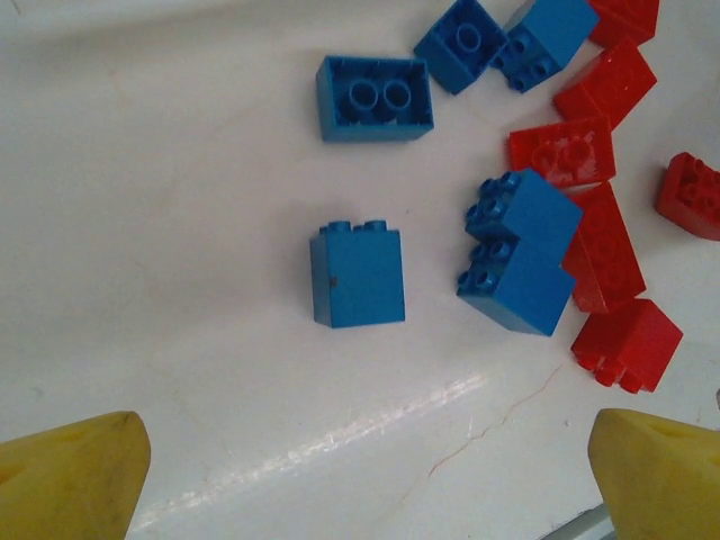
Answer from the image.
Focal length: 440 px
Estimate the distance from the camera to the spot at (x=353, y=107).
19 cm

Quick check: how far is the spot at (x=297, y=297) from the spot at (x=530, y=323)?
11 cm

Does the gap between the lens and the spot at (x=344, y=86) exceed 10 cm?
Yes

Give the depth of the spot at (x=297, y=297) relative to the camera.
20 cm

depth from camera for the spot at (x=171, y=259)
18 cm

